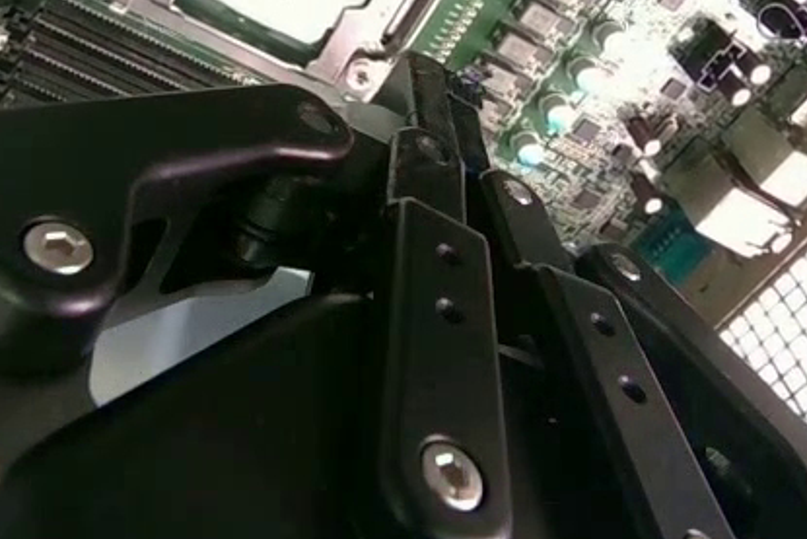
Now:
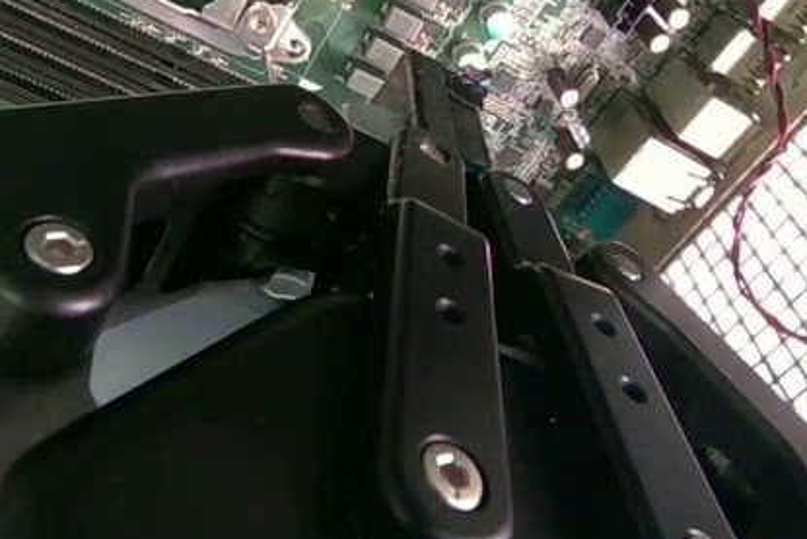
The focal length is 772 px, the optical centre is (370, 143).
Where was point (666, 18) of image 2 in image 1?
[747, 73]
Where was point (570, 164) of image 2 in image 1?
[648, 208]
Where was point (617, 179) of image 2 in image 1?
[699, 226]
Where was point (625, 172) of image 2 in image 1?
[707, 220]
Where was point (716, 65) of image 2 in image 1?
[794, 117]
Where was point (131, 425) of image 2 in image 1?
on the gripper
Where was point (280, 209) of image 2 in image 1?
on the gripper
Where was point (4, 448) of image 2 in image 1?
on the gripper
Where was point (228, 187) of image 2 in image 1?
on the gripper
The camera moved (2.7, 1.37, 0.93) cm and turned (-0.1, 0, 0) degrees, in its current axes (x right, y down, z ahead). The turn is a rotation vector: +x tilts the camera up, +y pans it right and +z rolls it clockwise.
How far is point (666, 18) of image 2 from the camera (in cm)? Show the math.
In image 1: (747, 73)
Lens distortion: small
Without the rotation = (747, 73) rotated by (0.1, 0, 0) degrees = (747, 72)
Disparity in x = 747 - 666 = 81 px
Pixels from centre = 747 - 370 = 377 px
Depth = (focal length × move right - pixels from centre × move ahead) / disparity = (772 × 2.7 - 377 × 0.93) / 81 = (2084.4 - 350.61) / 81 = 1733.79 / 81 = 21.4 cm
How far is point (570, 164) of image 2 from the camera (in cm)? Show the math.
In image 1: (648, 208)
Lens distortion: small
Without the rotation = (648, 208) rotated by (0.1, 0, 0) degrees = (648, 207)
Disparity in x = 648 - 570 = 78 px
Pixels from centre = 648 - 370 = 278 px
Depth = (focal length × move right - pixels from centre × move ahead) / disparity = (772 × 2.7 - 278 × 0.93) / 78 = (2084.4 - 258.54) / 78 = 1825.86 / 78 = 23.4 cm
